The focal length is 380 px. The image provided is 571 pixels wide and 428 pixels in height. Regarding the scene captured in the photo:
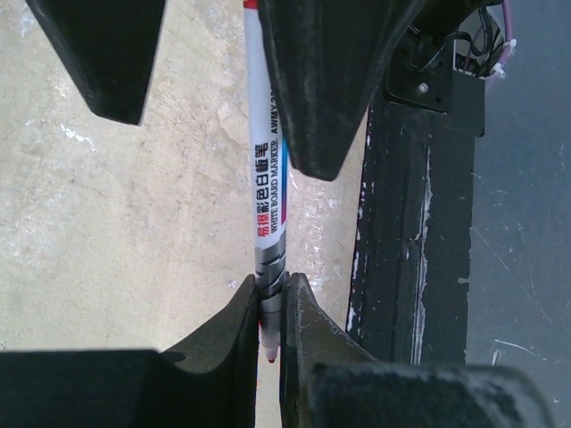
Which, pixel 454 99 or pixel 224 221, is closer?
pixel 224 221

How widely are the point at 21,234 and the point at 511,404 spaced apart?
0.311 metres

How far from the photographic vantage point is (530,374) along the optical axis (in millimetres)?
336

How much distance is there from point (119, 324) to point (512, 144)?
39.8cm

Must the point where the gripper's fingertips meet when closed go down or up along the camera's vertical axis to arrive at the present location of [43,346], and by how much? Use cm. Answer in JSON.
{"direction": "down", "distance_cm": 6.3}

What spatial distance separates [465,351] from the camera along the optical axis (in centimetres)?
32.5

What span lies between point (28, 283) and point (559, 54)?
0.568m

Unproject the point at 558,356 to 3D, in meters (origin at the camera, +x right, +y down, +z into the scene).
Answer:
(0.257, 0.134, 0.347)

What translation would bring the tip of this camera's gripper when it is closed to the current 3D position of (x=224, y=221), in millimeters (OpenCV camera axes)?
(-45, -20, 156)

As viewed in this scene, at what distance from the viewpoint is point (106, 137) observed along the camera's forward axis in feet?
0.966

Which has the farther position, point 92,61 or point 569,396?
point 569,396

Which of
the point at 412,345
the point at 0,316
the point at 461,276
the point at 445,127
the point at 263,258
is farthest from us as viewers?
the point at 445,127

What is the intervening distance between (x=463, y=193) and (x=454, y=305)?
0.345 feet

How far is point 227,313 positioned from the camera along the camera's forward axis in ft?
0.340

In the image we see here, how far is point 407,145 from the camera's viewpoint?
355 millimetres

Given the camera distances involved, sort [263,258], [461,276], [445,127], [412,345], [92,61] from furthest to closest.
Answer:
[445,127]
[461,276]
[412,345]
[263,258]
[92,61]

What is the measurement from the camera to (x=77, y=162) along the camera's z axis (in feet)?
0.939

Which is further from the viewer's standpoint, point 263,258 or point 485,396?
point 263,258

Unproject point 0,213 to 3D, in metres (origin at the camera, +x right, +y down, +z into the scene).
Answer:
(-0.195, 0.000, 0.268)

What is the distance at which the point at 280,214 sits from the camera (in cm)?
11.1

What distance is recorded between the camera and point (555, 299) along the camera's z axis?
1.180ft

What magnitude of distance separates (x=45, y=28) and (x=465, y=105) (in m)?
0.382

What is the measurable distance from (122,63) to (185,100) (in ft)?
0.749

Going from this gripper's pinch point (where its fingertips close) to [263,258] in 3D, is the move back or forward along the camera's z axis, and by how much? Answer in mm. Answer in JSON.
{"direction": "back", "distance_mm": 30}

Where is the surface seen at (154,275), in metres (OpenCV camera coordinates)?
(-0.096, 0.045, 0.284)

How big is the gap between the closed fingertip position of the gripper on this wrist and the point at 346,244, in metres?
0.186

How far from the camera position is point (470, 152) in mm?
369
